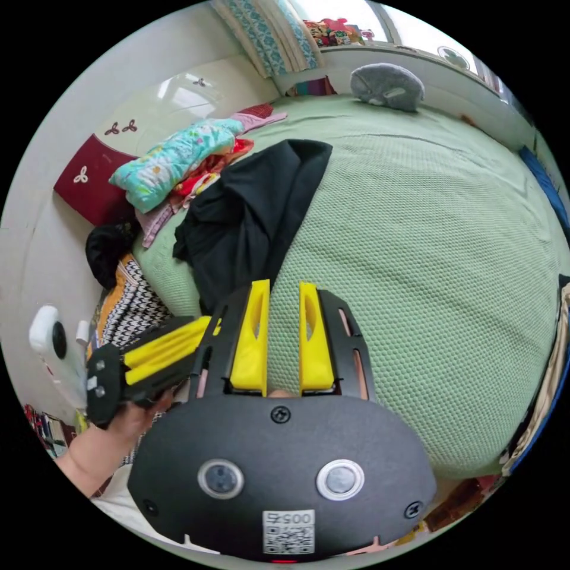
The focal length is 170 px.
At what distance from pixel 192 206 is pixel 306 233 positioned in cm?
28.5

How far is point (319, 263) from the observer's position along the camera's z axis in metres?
0.243

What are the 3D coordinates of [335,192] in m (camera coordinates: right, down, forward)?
(0.092, -0.179, 0.272)

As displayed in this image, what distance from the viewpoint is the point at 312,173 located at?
27.2cm

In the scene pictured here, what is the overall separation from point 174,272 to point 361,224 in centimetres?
41.9

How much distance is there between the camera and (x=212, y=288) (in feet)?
0.902

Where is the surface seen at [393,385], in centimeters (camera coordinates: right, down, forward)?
(12.4, 11.3, 14.9)

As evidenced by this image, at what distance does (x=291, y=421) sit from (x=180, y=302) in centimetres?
37.4

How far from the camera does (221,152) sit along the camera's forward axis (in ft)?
1.503

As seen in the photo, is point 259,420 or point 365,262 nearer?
point 259,420

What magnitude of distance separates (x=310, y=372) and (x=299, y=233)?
0.793 feet

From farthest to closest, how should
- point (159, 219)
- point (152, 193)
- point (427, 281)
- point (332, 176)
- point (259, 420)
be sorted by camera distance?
point (159, 219) > point (152, 193) > point (332, 176) > point (427, 281) > point (259, 420)

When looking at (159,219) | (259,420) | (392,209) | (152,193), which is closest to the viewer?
(259,420)

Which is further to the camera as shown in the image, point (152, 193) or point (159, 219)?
point (159, 219)

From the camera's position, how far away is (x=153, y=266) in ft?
1.329

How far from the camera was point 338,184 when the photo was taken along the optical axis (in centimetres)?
27.5

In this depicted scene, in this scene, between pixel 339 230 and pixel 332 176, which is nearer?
pixel 339 230

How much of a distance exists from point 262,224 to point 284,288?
0.116 metres

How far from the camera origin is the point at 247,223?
277 millimetres

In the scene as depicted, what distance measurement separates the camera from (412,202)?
0.214 m

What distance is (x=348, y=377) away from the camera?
0.060 m

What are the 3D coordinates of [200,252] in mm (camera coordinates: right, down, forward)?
(-178, -75, 314)

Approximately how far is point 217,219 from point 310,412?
356mm
